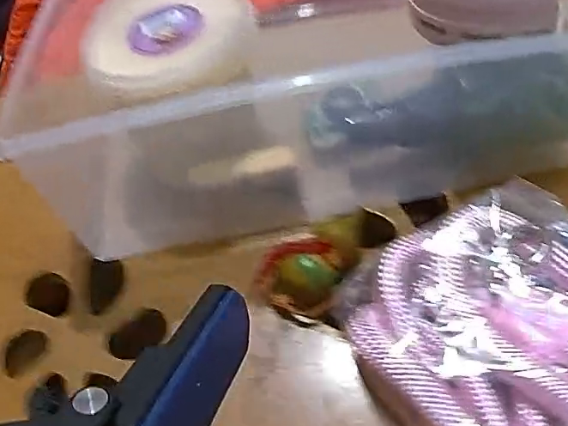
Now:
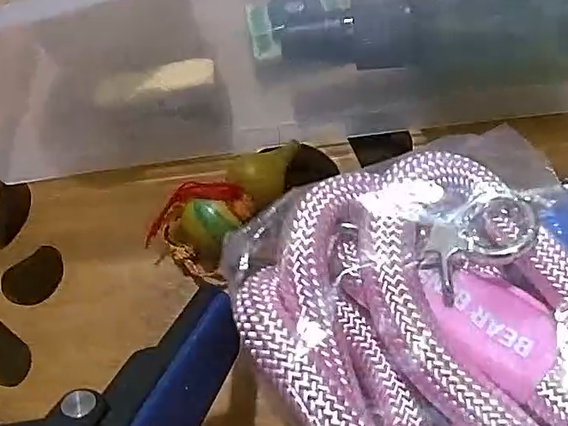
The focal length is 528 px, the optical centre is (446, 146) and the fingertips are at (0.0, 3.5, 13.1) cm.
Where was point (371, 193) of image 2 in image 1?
[432, 242]
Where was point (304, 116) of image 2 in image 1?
[358, 186]
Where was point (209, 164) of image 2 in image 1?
[288, 231]
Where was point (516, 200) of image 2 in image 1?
[538, 235]
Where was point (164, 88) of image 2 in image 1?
[250, 171]
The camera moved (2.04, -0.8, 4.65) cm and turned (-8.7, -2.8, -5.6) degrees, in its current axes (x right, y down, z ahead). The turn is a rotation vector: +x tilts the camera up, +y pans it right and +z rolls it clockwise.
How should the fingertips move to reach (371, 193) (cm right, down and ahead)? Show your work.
In image 1: (432, 242)
Lens distortion: small
Without the rotation = (432, 242) rotated by (8.7, 2.8, 5.6) degrees = (453, 160)
Parallax in x = 453 - 371 = 82 px
Pixels from centre = 453 - 446 = 7 px
Depth = (focal length × move right - pixels from centre × move ahead) / parallax = (528 × 2.04 - 7 × 4.65) / 82 = (1077.12 - 32.55) / 82 = 1044.57 / 82 = 12.7 cm
Right of the camera = (x - centre x) × depth / focal length = (371 - 446) × 12.7 / 528 = -1.8 cm
Down from the camera = (y - centre y) × depth / focal length = (193 - 146) × 12.7 / 528 = 1.1 cm
From the fingertips = (right, down, depth) - fingertips = (-1.8, 1.1, 12.7) - (0.0, 3.5, 13.1) = (-1.8, -2.4, -0.4) cm
Between the fingers? no
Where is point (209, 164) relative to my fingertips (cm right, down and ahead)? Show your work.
In image 1: (288, 231)
Lens distortion: too large to triangulate
Depth ≈ 15.0 cm
Right of the camera ≈ -7.3 cm
Down from the camera ≈ 0.6 cm
From the fingertips = (right, down, depth) - fingertips = (-7.3, 0.6, 15.0) - (0.0, 3.5, 13.1) = (-7.3, -2.9, 1.9) cm
Between the fingers? no
